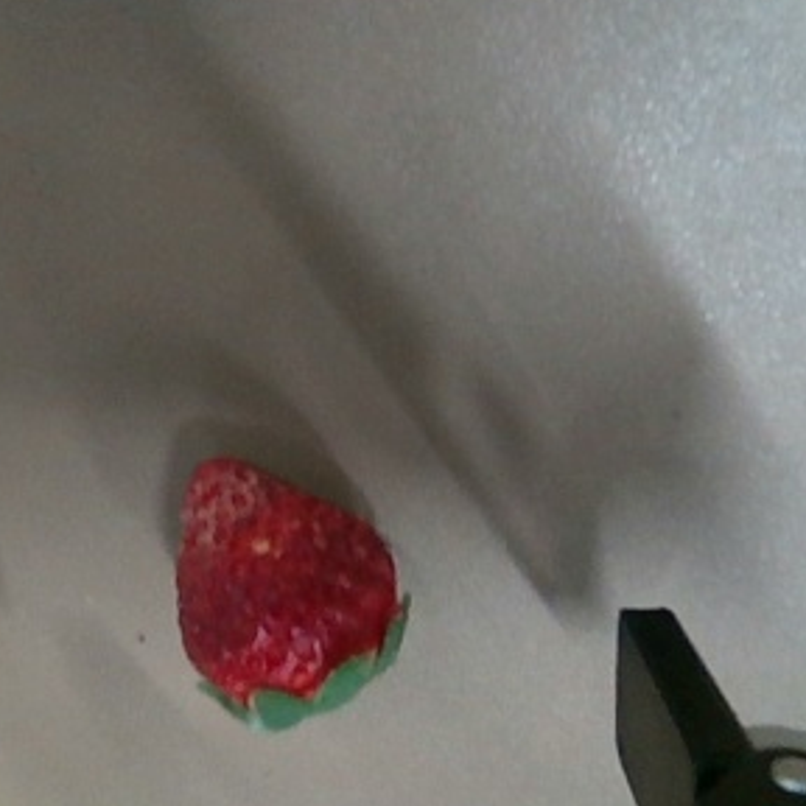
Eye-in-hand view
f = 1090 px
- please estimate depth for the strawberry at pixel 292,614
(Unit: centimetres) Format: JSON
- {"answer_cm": 14.5}
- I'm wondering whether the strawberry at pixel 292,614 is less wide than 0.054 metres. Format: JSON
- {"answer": true}
